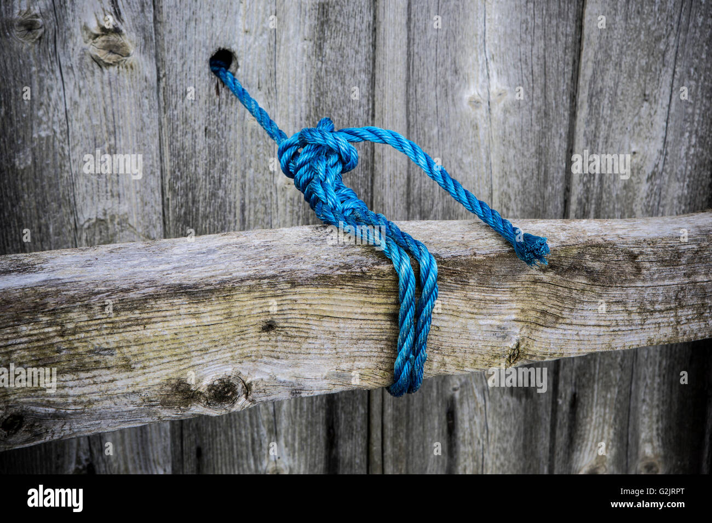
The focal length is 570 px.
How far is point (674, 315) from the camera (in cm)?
39.7
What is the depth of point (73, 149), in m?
0.448
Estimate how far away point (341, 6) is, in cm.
46.8
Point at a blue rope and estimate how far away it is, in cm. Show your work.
Pixel: (352, 212)
Opposite edges: (221, 61), (435, 297)
Size in the image = sqrt((435 - 221)**2 + (297 - 61)**2) = 319 px
Actual size ~ 20.0 cm
Depth = focal length * actual size / size in the image = 570 * 20.0 / 319 = 35.7 cm
